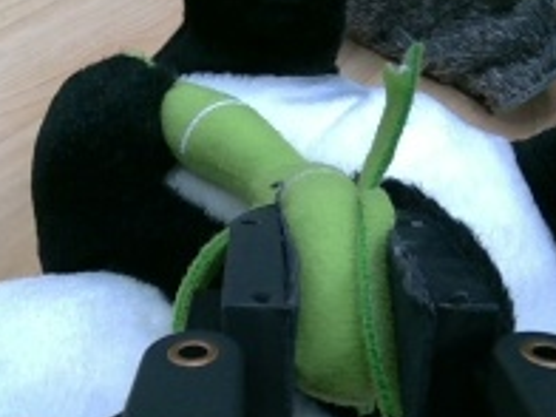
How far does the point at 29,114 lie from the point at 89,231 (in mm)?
150

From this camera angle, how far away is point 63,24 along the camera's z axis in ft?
1.042

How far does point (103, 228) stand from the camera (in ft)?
0.482

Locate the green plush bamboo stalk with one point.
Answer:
(293, 214)

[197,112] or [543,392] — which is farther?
[197,112]

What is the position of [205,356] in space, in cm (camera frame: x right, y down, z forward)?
(-0.9, 1.7, 7.2)

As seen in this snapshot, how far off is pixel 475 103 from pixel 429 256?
0.876 ft

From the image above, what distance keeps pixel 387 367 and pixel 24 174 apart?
20.9 centimetres

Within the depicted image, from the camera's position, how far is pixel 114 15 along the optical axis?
0.329 meters

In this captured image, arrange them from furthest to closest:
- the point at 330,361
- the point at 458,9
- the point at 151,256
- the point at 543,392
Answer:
the point at 458,9
the point at 151,256
the point at 330,361
the point at 543,392

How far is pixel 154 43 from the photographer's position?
0.319 metres

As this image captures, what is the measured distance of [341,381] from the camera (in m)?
0.090

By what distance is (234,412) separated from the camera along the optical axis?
0.202 feet

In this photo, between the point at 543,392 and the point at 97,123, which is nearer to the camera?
the point at 543,392

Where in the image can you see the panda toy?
[460, 177]

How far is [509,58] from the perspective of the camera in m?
0.322

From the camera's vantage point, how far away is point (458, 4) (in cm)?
32.0

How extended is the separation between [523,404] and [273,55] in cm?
12.4

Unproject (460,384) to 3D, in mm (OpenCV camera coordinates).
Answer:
(23, 23, 78)
